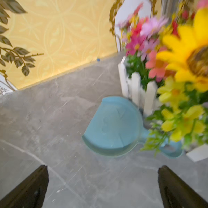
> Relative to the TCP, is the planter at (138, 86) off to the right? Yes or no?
yes
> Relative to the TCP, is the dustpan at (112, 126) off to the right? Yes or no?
yes
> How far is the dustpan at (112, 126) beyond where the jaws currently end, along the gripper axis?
18.1 cm
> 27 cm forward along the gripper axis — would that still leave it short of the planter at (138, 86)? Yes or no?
no
